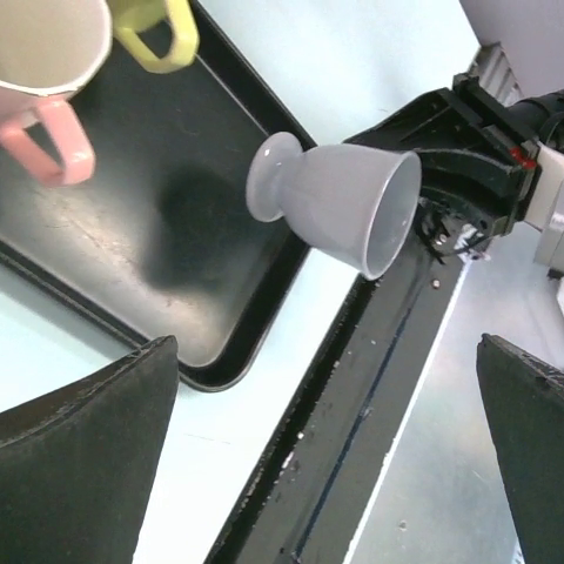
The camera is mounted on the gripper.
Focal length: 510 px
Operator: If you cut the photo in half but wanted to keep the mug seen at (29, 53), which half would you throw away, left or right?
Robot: right
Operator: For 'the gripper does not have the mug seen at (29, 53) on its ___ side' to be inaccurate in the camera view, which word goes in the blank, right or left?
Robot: left
